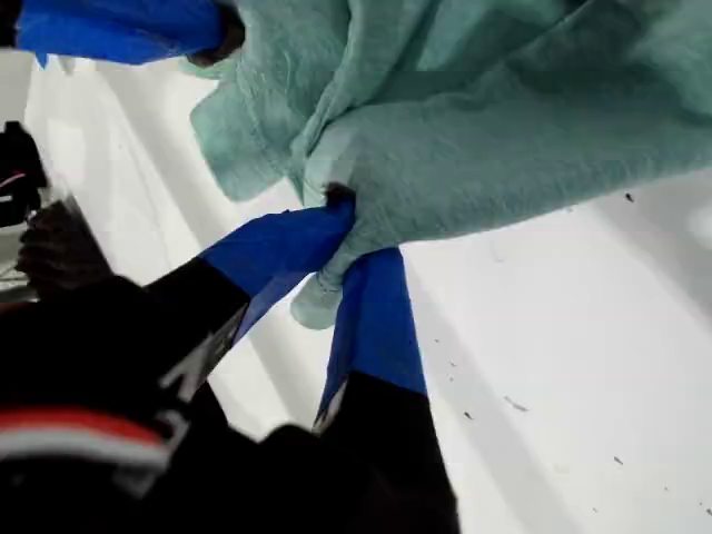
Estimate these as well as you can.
the spot at (x=663, y=381) z distance from camera: 22.5 cm.
z offset the spot at (x=551, y=378) from the spot at (x=671, y=317): 4.8 cm.
the spot at (x=620, y=275) z distance from camera: 22.7 cm.
range to the spot at (x=592, y=488): 26.4 cm.
foreground pick, the spot at (x=601, y=510) vs the spot at (x=706, y=445): The spot at (x=706, y=445).
real distance the spot at (x=601, y=510) to the spot at (x=551, y=378): 6.6 cm.
3D dist the spot at (x=663, y=381) to the spot at (x=620, y=275): 4.6 cm.
line length the spot at (x=592, y=488) to the spot at (x=706, y=445): 6.4 cm.
